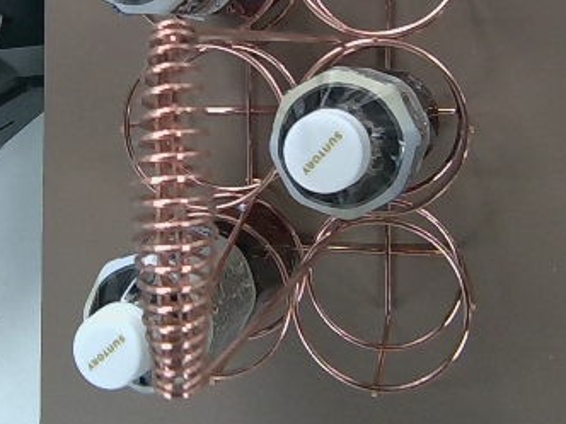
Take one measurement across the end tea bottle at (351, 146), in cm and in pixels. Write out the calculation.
True span ~ 6.0 cm
Opposite edges: (345, 218), (359, 69)
Apparent span = sqrt((359 - 345)**2 + (218 - 69)**2) = 150 px
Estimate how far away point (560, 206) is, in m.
0.48
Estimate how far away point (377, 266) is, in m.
0.50
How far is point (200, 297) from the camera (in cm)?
23.9
